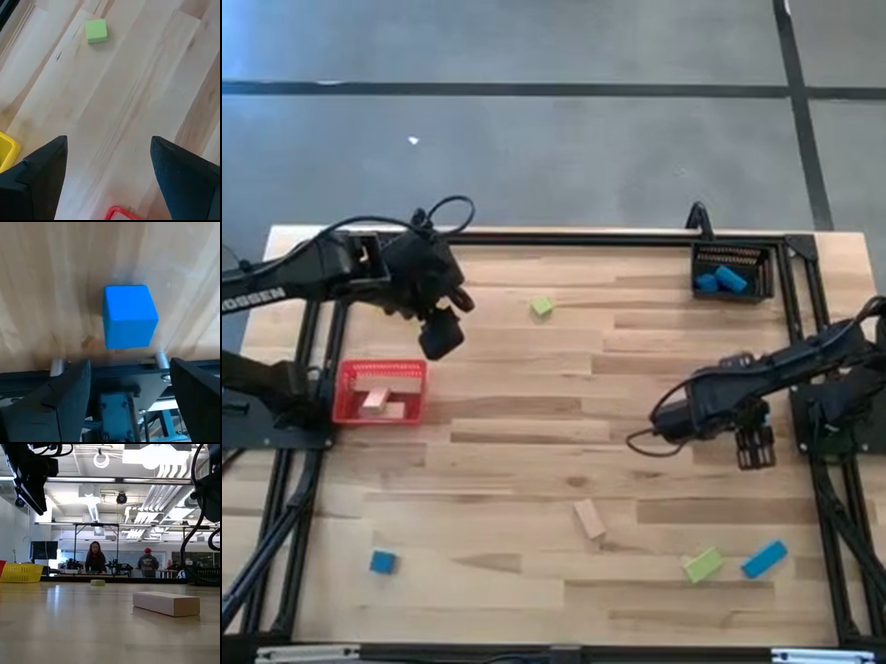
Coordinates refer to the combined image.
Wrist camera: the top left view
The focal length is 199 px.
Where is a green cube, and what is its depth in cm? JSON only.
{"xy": [96, 30], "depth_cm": 29.8}
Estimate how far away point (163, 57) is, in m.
0.303
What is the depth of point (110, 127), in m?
0.293
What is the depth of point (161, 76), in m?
0.299
